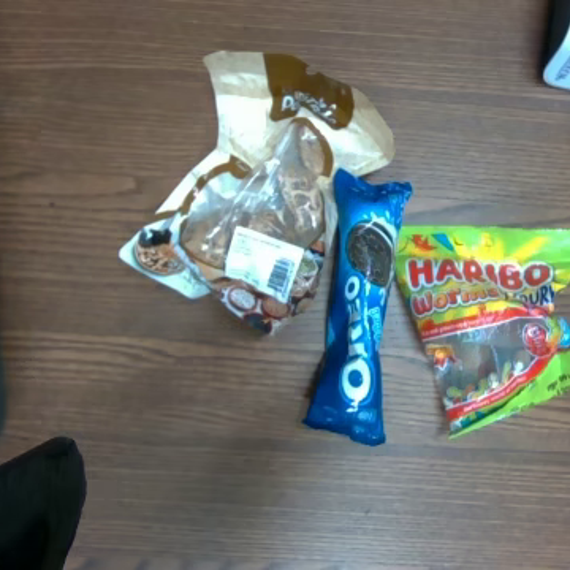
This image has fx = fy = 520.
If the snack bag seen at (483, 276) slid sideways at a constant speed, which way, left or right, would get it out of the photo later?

left

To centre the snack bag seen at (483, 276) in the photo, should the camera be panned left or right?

right

